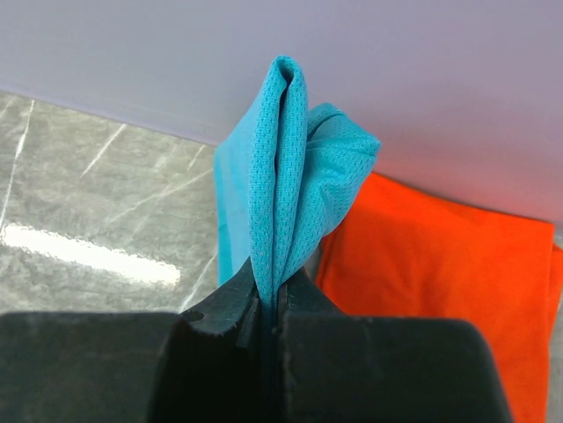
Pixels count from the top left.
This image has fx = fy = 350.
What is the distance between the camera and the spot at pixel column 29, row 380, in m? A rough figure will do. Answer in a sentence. The spot at pixel column 29, row 380 sits 0.03 m from the camera.
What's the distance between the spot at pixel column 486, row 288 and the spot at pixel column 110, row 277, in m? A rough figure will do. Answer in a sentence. The spot at pixel column 486, row 288 and the spot at pixel column 110, row 277 sit about 0.35 m from each other.
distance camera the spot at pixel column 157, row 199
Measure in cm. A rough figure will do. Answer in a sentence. The spot at pixel column 157, row 199 lies at roughly 33 cm from the camera.
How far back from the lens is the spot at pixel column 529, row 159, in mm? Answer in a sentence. From the lens, the spot at pixel column 529, row 159 is about 243 mm away.
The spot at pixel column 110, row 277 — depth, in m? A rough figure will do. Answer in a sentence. The spot at pixel column 110, row 277 sits 0.31 m from the camera.
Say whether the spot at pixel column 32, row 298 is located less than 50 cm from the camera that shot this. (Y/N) Y
